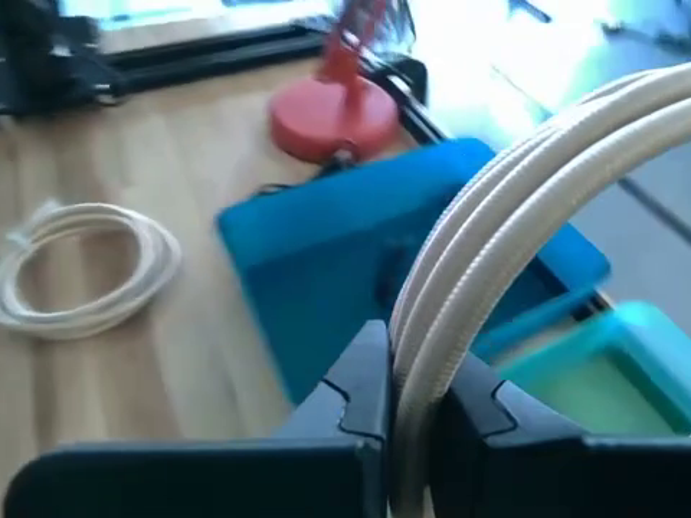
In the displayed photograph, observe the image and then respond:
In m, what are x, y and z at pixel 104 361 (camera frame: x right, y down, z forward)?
(-0.181, 0.077, 0.352)

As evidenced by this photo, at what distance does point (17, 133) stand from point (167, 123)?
0.527ft

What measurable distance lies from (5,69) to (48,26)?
0.095 m

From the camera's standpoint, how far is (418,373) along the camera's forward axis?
0.241 ft

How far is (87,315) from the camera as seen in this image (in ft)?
1.180

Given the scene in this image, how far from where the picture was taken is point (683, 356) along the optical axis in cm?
30.0

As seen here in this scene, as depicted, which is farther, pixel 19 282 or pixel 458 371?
pixel 19 282

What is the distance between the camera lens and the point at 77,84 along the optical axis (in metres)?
0.542

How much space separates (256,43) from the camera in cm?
64.6

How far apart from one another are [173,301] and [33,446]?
0.135 meters

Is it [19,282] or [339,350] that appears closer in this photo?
[339,350]

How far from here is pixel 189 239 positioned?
0.433 metres

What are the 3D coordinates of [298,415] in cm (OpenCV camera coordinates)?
(-0.6, 2.1, 6.3)

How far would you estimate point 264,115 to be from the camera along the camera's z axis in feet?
1.833

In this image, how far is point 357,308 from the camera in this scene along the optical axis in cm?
38.7

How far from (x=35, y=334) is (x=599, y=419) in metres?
0.422

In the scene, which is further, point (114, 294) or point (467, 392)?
point (114, 294)

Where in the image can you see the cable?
(524, 245)
